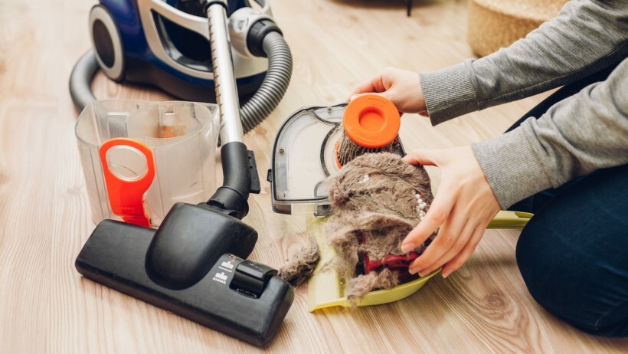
Q1. Compute the norm of the vector from the grey dust clump located at [370, 220] to the vacuum floor nozzle located at [199, 303]. (Unit: cm)
A1. 22.2cm.

Q2. hey which is further back, the orange filter cap or the hose connector
A2. The hose connector.

Q3. The green dustpan — depth, in cm?
A3. 97.0cm.

Q4. I'd like the distance from the camera to the vacuum floor nozzle. (Unit: cm)
A4. 91.1cm.

Q5. depth of the grey dust clump located at [370, 220]
(Unit: cm)
A5. 89.0cm.

Q6. What depth would a depth sensor at the camera report for the surface at [445, 196], in cm?
A6. 85.8cm.

Q7. Report the depth value at the surface at [477, 273]. (Unit: cm)
A7. 104.1cm.

